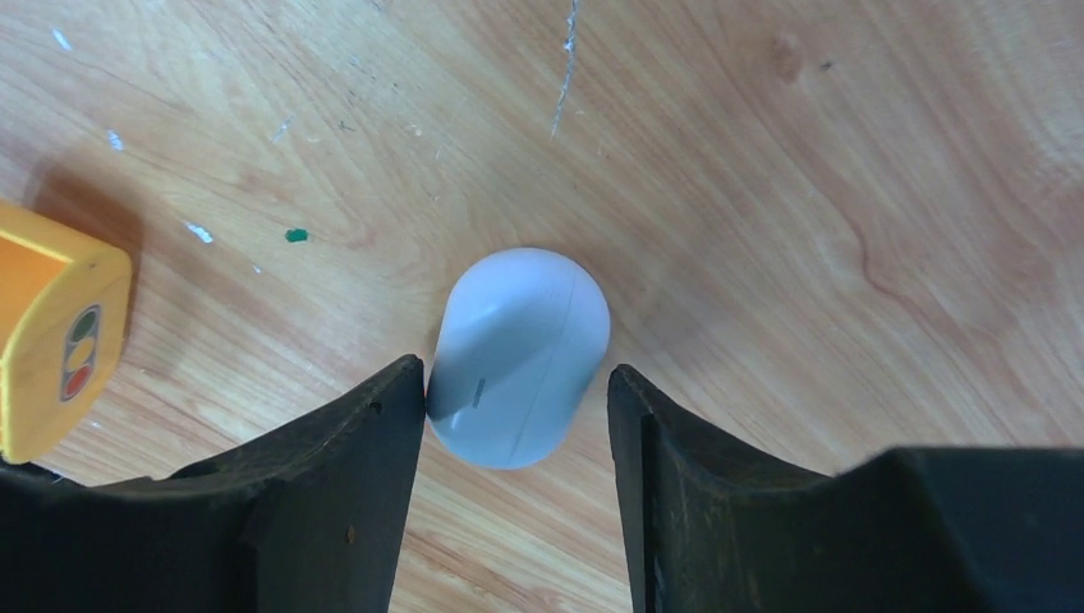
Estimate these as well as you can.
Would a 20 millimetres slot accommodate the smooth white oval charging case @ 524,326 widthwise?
no
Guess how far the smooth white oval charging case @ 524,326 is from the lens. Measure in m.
0.120 metres
